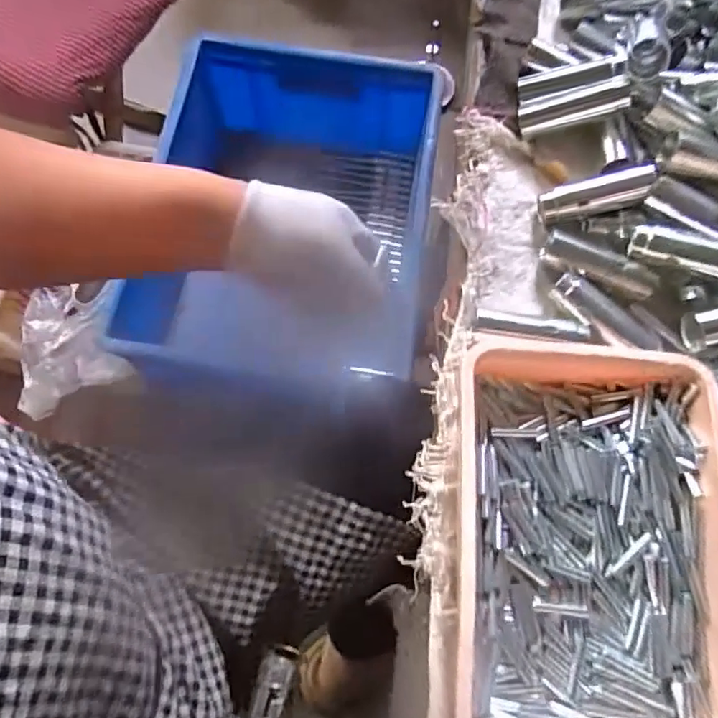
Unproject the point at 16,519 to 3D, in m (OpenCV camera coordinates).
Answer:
(-0.135, 0.063, 0.221)

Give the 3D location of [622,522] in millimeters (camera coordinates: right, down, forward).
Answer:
(140, 87, 298)

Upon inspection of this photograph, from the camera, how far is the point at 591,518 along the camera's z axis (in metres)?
0.304

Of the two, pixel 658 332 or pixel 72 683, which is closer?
pixel 72 683

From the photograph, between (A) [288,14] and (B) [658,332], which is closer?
(B) [658,332]

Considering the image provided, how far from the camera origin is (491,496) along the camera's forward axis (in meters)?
0.299

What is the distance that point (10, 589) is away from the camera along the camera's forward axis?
211mm

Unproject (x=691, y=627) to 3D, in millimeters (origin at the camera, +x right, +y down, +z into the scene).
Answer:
(168, 135, 283)

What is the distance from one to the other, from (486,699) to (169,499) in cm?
26.3

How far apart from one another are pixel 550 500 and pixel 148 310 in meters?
0.438

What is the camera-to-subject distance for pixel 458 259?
36.9 centimetres

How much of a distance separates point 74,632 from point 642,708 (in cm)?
26.8

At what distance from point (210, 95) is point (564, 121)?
0.506m

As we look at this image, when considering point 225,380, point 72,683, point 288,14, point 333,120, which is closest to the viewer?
point 72,683

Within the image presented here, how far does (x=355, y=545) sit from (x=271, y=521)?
0.223 feet

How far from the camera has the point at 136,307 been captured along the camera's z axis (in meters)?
0.570

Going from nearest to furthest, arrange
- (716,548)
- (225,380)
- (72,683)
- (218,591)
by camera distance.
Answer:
(72,683)
(716,548)
(218,591)
(225,380)

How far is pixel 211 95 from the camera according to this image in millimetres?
720

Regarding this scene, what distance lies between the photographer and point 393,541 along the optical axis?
44.9cm

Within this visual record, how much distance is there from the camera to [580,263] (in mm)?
355

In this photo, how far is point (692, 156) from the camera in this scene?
1.134 ft

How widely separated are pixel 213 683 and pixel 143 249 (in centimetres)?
30.2

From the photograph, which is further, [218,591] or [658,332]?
[218,591]
